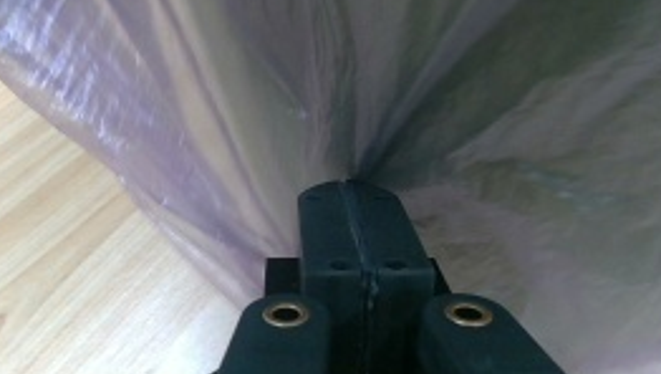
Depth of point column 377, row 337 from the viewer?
83 millimetres
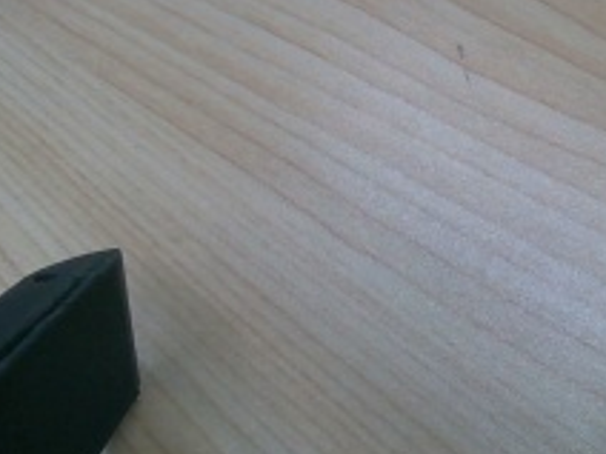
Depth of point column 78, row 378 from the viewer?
73 millimetres
